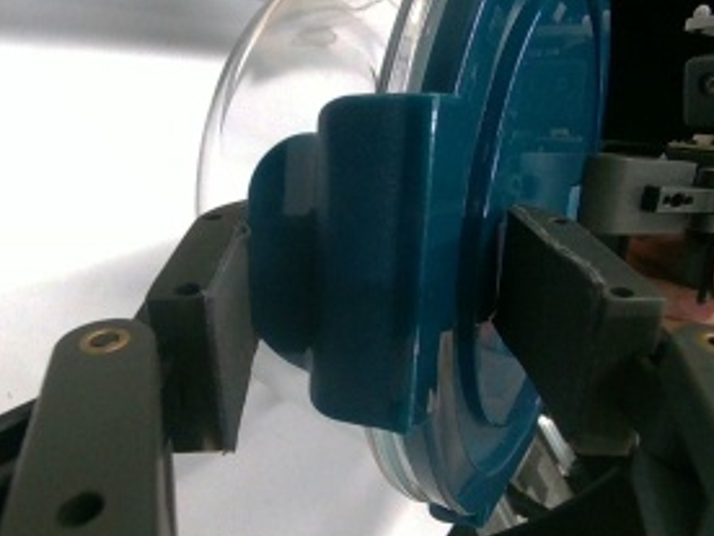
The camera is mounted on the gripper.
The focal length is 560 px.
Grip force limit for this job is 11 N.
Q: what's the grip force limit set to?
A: The grip force limit is 11 N.
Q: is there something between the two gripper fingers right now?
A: Yes, part of a blue lid with a chunky tab sits between them.
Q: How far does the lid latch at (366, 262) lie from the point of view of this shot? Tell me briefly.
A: Roughly 96 millimeters.
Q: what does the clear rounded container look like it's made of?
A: Clear glass or plastic
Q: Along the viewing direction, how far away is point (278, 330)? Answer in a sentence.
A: The camera is 108 millimeters from point (278, 330).
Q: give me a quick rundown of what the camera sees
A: Two dark grey gripper fingers are on either side of a blue latch or tab on the rim of a blue lid. The lid is on a clear rounded container, seen tipped sideways in the view. The background is bright white on the left, with dark mechanical hardware on the right.
